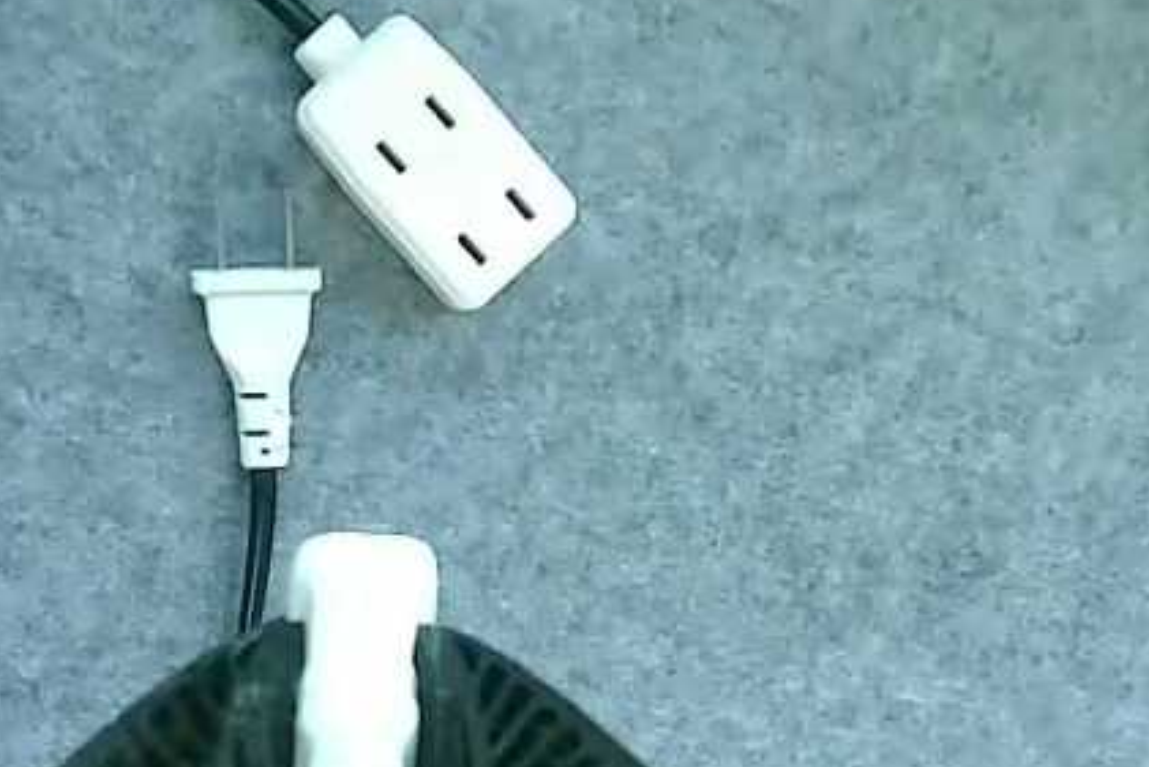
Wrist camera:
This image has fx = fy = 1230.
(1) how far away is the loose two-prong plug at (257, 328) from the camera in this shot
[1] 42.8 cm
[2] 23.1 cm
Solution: 2
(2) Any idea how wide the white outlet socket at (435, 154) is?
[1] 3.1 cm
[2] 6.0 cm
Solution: 1
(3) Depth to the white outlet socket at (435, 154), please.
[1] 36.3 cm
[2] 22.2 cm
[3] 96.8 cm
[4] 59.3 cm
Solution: 2
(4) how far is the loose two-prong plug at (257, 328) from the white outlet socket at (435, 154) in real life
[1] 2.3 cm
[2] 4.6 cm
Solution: 2
